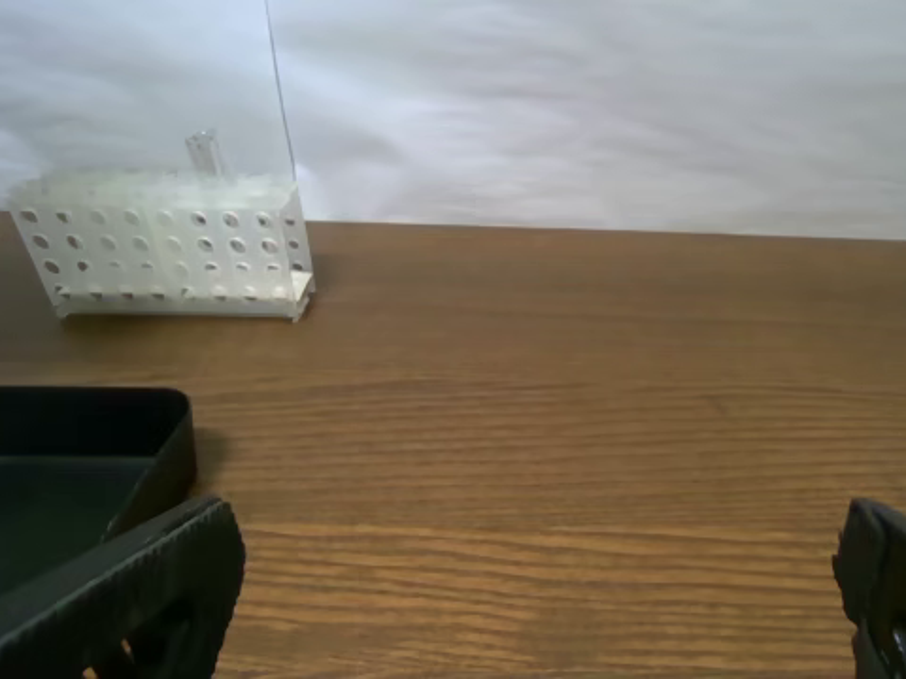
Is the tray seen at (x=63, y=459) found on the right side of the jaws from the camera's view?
nope
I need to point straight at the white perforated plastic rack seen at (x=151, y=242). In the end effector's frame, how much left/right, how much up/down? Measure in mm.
You'd move 277 mm left and 67 mm down.
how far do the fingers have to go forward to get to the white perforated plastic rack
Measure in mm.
That'd be 336 mm.
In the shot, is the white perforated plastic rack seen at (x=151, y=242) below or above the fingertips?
In the shot, the white perforated plastic rack seen at (x=151, y=242) is above the fingertips.
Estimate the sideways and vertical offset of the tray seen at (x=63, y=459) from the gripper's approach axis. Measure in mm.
Move the gripper 261 mm left and 138 mm down.
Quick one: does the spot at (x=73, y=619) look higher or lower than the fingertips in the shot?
In the shot, the spot at (x=73, y=619) appears lower than the fingertips.
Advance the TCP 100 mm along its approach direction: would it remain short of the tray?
yep
